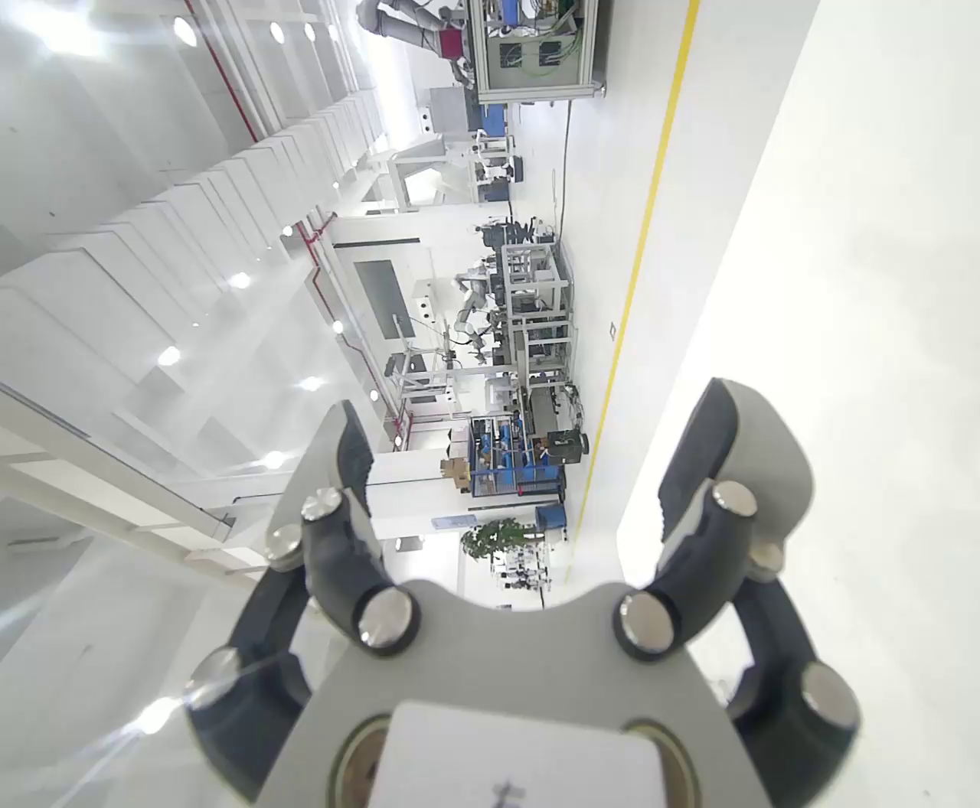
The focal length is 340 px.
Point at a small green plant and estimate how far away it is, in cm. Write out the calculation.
Position in the image: (495, 535)
Edges: (463, 552), (524, 524)
Apparent size = sqrt((524 - 463)^2 + (552 - 524)^2) = 67 px
Physical size ≈ 112.6 cm
Depth = focal length * physical size / apparent size = 340 * 112.6 / 67 = 571.4 cm
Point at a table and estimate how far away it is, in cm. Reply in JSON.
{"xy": [844, 304], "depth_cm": 21.7}
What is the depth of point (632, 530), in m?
0.716
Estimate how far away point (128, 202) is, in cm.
332.8
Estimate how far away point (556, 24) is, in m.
2.259
